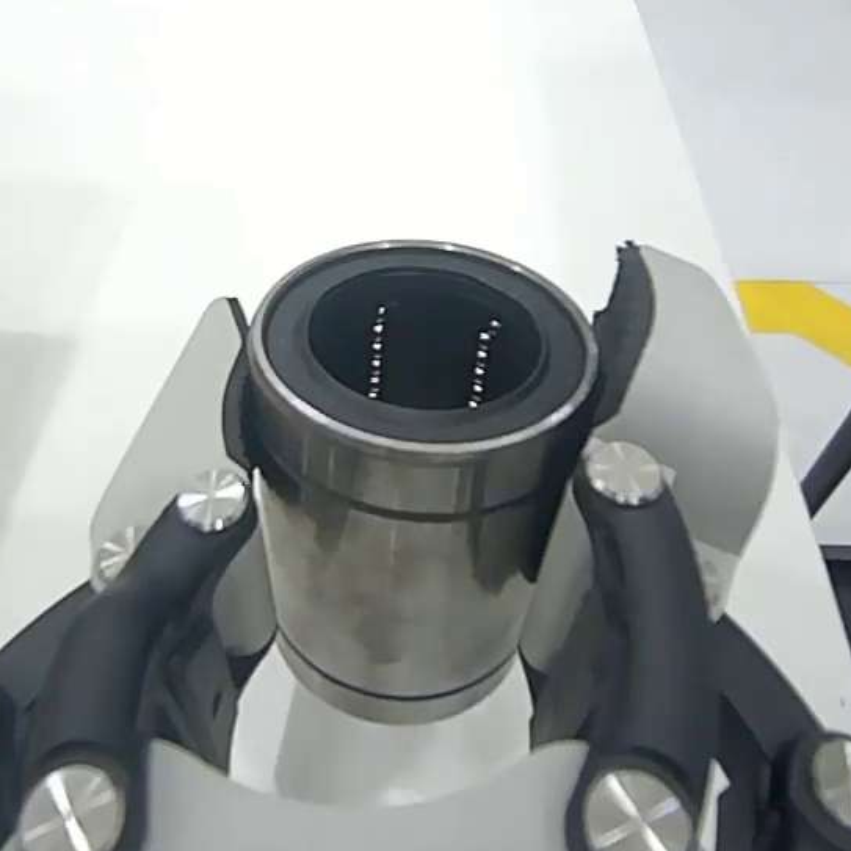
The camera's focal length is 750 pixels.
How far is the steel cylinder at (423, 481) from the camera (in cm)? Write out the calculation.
True size ≈ 7.7 cm
Endpoints: (423, 243), (423, 721)
Size in the image = 721 − 243 = 478 px
Depth = focal length × true size ÷ size in the image = 750 × 7.7 ÷ 478 = 12.1 cm
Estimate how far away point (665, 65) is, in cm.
148.4
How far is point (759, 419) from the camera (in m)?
0.09
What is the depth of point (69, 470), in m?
0.21
